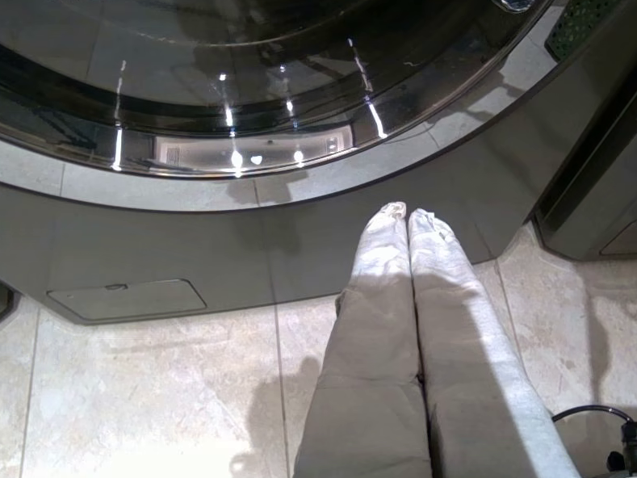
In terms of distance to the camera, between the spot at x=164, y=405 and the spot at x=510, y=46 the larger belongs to the spot at x=164, y=405.
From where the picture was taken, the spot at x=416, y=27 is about 35.6 centimetres away.
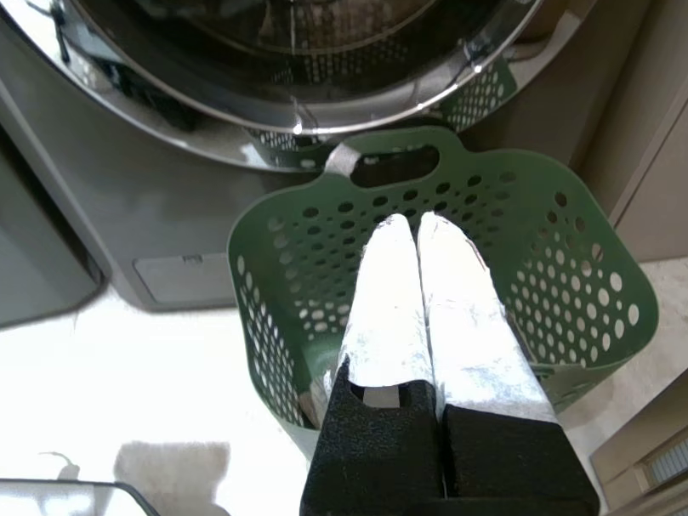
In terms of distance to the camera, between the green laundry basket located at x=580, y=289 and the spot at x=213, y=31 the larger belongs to the green laundry basket located at x=580, y=289.
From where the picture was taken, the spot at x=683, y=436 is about 52.7 centimetres away.
